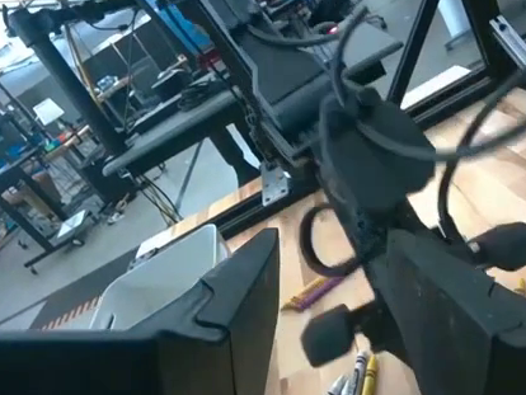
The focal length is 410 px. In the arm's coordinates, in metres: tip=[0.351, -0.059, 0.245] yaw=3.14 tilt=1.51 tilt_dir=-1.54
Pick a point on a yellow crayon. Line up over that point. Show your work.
Yellow crayon: pixel (295, 300)
Where the gripper would land: below the image
Error right in the image ≈ -0.140 m
Error up in the image ≈ 0.292 m
Image right, in the arm's axes = (cos(yaw), sin(yaw)) = (cos(3.14), sin(3.14)) = (-1.000, 0.002)
Image up, in the arm's axes = (-sin(yaw), cos(yaw)) = (-0.002, -1.000)
Move = error right * image right + error up * image up = -0.140 * (-1.000, 0.002) + 0.292 * (-0.002, -1.000) = (0.139, -0.292) m
Goal = tip + move = (0.351, -0.059) + (0.139, -0.292) = (0.490, -0.351) m
Length of the move = sqrt(0.139^2 + (-0.292)^2) = 0.323 m
Lined up already (within 0.02 m)? 0.323 >= 0.02, so no
